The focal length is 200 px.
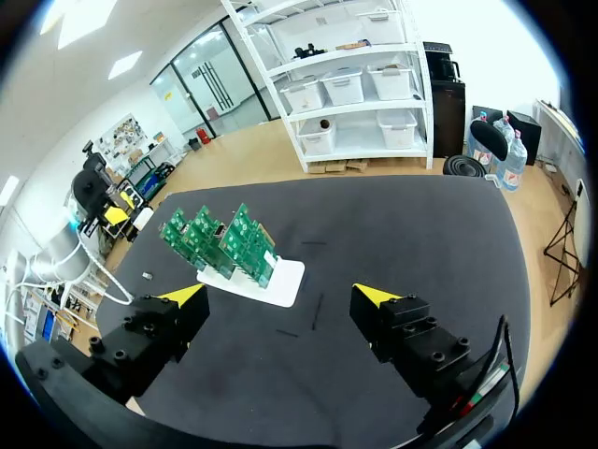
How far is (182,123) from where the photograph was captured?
399.0 cm

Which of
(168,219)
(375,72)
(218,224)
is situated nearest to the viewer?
(218,224)

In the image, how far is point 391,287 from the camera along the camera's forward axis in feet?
0.773

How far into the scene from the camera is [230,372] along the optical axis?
0.737 feet

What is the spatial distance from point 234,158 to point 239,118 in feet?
4.705

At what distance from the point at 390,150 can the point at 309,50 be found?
3.340 ft

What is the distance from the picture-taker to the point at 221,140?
11.972 feet

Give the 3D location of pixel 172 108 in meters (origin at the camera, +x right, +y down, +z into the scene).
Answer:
(-2.753, -2.662, 3.664)

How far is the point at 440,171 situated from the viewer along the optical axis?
122.0cm

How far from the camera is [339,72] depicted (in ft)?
3.816

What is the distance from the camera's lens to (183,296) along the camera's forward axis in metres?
0.075

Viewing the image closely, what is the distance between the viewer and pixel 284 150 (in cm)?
229.0

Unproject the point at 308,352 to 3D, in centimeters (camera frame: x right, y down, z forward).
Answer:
(3.1, 18.0, 21.9)

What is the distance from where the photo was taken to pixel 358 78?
1003 mm

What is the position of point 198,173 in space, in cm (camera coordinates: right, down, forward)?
(-140.0, -70.8, 289.6)

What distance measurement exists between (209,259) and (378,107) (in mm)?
1389

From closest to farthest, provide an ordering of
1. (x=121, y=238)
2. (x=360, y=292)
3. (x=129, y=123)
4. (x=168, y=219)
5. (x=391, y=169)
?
(x=360, y=292), (x=168, y=219), (x=391, y=169), (x=121, y=238), (x=129, y=123)

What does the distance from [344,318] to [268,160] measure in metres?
2.202

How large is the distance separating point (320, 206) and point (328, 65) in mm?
1654

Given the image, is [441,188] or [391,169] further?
[391,169]

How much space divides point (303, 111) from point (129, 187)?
3.068 meters

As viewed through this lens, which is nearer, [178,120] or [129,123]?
[129,123]

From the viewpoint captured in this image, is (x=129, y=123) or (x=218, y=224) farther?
(x=129, y=123)
